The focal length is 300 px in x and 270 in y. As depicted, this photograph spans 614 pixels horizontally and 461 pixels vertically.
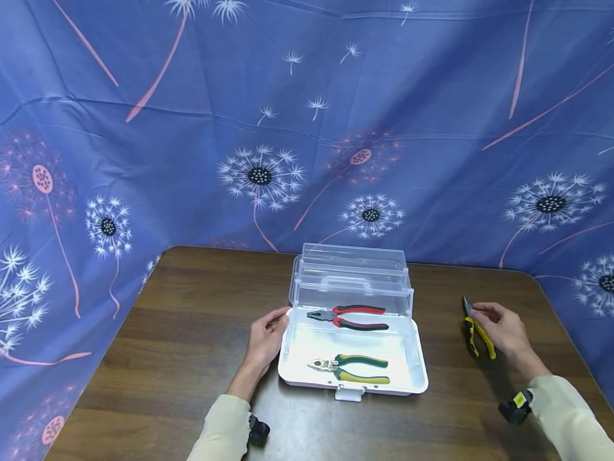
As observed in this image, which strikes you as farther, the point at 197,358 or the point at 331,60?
the point at 197,358

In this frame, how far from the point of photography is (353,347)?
64.1 cm

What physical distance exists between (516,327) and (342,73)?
56.5 cm

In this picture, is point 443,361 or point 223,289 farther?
point 223,289

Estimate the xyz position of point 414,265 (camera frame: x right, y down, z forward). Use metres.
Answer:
(0.311, 0.112, 0.865)

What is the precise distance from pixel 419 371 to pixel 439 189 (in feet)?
1.315

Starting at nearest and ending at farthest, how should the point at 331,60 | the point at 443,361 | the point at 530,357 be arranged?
the point at 331,60 < the point at 530,357 < the point at 443,361

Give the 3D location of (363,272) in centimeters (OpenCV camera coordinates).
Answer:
(14.4, 11.8, 76.0)

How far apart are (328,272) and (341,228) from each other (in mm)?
128

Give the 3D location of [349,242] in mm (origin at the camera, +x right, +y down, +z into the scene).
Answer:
(109, 33, 772)

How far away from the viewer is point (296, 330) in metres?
0.668

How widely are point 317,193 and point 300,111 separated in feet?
0.630

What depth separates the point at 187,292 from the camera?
0.716 m

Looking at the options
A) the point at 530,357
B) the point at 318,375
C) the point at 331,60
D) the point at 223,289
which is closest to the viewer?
the point at 331,60

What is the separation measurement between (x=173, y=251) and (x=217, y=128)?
476 mm

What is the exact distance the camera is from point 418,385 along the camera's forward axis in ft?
1.769

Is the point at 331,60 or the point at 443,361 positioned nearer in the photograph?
the point at 331,60

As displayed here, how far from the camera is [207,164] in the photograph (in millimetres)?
587

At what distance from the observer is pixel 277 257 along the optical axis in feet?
2.739

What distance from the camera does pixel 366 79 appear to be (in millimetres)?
449

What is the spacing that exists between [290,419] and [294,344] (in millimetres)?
148

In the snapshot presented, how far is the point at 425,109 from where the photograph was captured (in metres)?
0.482

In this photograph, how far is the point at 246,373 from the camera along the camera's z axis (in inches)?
18.83
